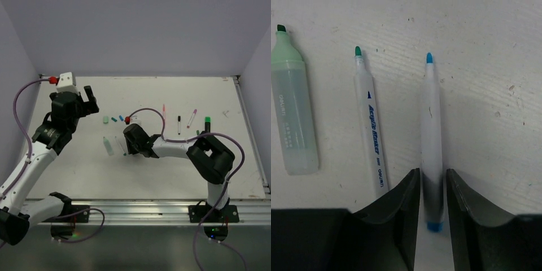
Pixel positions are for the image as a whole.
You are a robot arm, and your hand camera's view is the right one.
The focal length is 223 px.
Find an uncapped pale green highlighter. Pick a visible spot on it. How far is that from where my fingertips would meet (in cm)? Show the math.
Where the fingertips would meet: pixel (432, 165), depth ≈ 14.9 cm
Uncapped pale green highlighter: pixel (292, 107), depth ≈ 15.0 cm
Ahead = object depth − fingertip depth = 15.0 − 14.9 = 0.1 cm
Right of the fingertips ≈ -9.6 cm
Down from the fingertips ≈ -3.9 cm
Total distance = √(ahead² + right² + down²) = √(0.1² + (-9.6)² + (-3.9)²) = 10.4 cm
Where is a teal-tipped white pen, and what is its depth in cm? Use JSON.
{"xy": [371, 124], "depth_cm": 14.8}
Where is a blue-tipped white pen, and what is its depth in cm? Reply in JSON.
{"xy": [431, 129], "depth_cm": 14.1}
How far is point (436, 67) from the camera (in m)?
0.145
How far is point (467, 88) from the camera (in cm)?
14.4
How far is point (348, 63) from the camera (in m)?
0.153
